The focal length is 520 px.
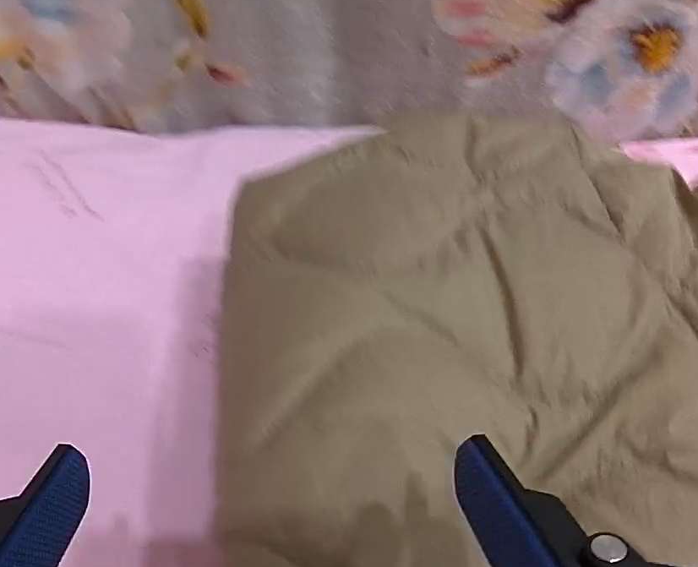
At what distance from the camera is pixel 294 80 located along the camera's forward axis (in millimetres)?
463

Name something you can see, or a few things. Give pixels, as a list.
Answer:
- khaki quilted garment (481, 411)

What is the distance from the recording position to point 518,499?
0.287 ft

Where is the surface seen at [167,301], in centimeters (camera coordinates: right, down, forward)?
(-11.5, 1.1, 31.7)

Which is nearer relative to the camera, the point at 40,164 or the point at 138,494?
the point at 138,494

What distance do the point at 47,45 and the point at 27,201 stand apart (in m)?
0.177

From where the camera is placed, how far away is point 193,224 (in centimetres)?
37.3

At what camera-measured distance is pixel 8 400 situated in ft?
0.781

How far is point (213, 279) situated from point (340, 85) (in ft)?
0.802

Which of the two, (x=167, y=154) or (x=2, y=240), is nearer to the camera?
(x=2, y=240)

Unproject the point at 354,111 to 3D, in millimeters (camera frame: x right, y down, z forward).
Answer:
(9, -170, 495)

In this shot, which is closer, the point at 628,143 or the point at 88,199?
the point at 88,199

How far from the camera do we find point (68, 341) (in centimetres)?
27.5

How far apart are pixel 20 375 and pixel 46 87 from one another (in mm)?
327

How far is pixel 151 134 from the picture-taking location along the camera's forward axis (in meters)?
0.475

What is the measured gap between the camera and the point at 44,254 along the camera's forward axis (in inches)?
12.32

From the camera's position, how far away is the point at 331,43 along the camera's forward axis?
438 mm

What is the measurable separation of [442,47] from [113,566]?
1.564 feet
